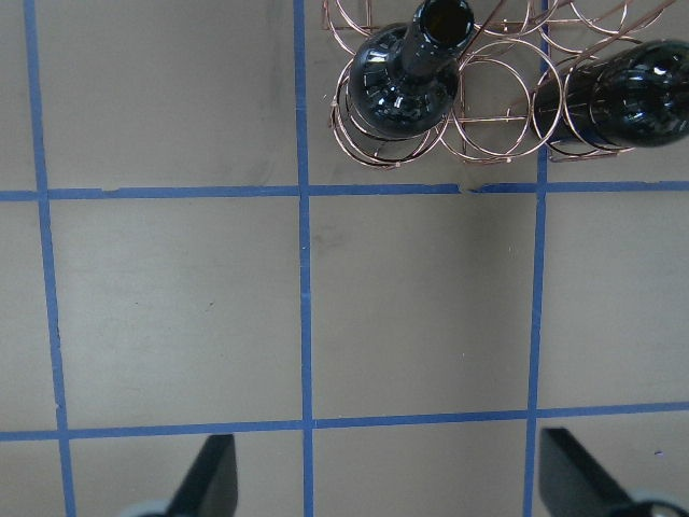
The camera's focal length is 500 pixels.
Input: Does the bottle located at (403, 72) lie on the left-hand or right-hand side of the gripper?
Options: right | left
Output: right
Input: Wrist camera view: which way, up or down, to aim the gripper at the bottle located at (403, 72)?
Options: up | down
Output: up
Input: How far back from the lens is the bottle located at (403, 72)?
Options: 610 mm | 281 mm
Output: 281 mm
